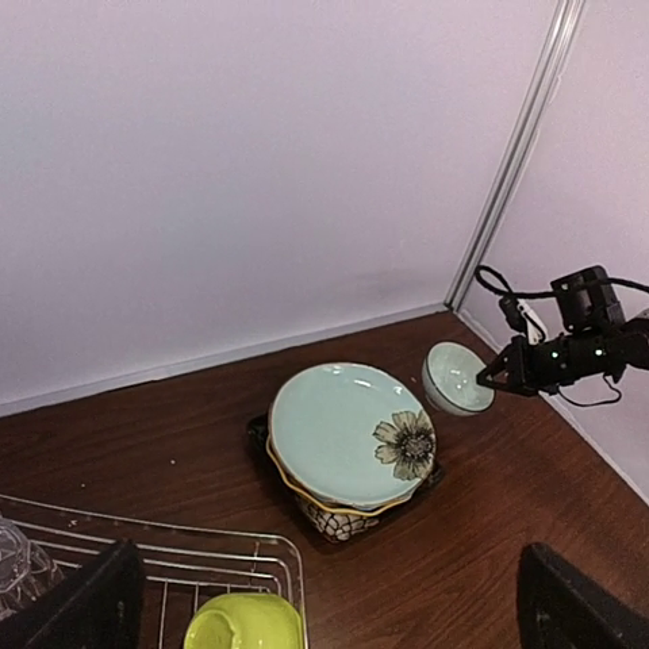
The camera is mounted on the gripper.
the move, not forward, that aims the claw at the lime-green bowl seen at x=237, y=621?
=> 0.068 m to the left, 0.225 m down
Question for the scene: gripper goes 0.24 m ahead in its facing direction — is the lime-green bowl still beyond it? Write 1 for yes and 0 for no.
=> 0
